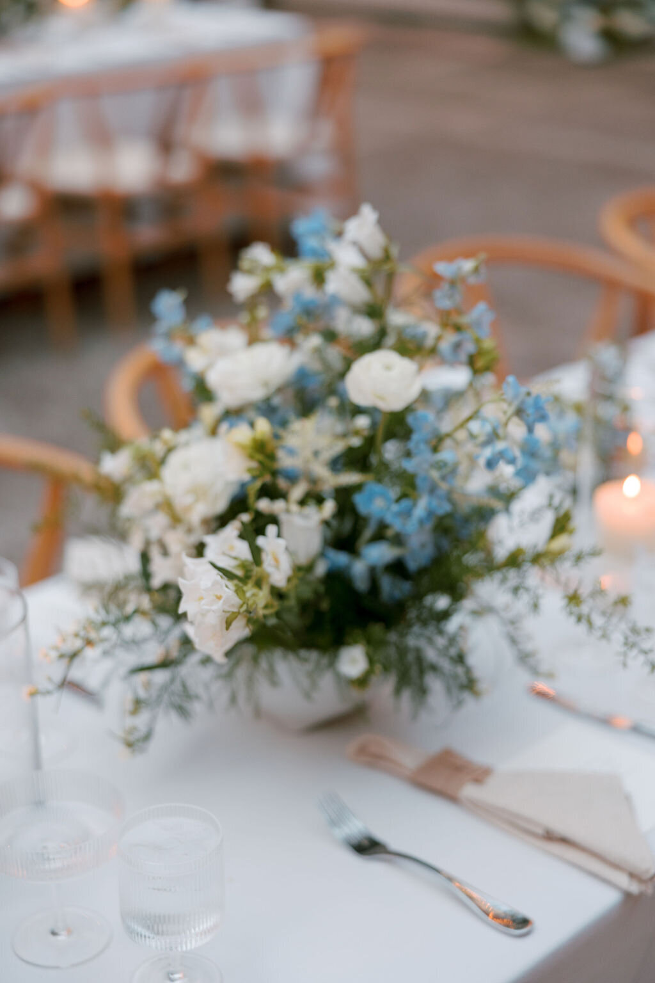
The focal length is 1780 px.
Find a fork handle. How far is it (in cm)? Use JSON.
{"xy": [476, 900], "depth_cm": 124.4}
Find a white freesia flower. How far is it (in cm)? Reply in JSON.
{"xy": [210, 610], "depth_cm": 117.0}
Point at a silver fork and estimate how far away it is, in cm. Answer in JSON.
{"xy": [377, 847], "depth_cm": 130.2}
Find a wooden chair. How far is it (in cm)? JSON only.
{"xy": [277, 131], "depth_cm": 461.5}
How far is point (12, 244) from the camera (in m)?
4.115
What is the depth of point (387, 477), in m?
1.351
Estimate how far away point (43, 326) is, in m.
4.441
